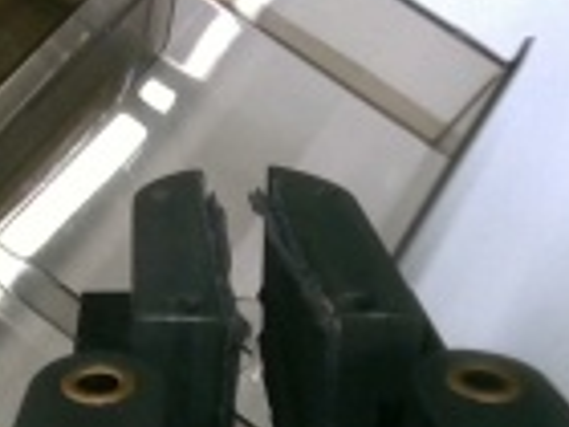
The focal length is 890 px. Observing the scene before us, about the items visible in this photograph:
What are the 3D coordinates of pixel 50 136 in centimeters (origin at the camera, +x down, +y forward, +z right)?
(-1.6, 18.0, -4.9)

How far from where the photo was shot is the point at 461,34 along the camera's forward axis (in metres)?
0.237

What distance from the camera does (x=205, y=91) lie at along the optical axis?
209 millimetres

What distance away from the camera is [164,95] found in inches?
8.10

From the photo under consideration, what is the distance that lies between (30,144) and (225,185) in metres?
0.046

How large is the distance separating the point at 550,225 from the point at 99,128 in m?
0.106

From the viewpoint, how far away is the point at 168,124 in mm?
203

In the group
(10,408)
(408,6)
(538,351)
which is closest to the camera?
(10,408)

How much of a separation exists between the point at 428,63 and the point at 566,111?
36mm

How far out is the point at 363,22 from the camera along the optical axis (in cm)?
23.1

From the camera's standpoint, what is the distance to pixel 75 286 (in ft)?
0.586

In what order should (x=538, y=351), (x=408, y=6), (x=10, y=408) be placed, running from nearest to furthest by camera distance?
(x=10, y=408)
(x=538, y=351)
(x=408, y=6)

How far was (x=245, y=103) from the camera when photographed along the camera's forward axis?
8.29 inches

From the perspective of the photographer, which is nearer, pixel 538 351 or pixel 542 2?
pixel 538 351

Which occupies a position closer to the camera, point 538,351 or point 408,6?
point 538,351

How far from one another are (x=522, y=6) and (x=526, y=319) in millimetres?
90

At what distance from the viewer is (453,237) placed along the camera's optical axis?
20.7 centimetres

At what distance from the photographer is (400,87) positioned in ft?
0.735

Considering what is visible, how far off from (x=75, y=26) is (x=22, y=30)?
1.5 cm

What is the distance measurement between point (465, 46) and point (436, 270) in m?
0.066

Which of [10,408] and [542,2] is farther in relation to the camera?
[542,2]

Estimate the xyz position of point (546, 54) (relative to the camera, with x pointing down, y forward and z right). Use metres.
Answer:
(-0.041, 0.240, 0.066)

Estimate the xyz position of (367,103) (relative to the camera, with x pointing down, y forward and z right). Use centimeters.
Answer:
(-2.7, 21.9, 1.9)
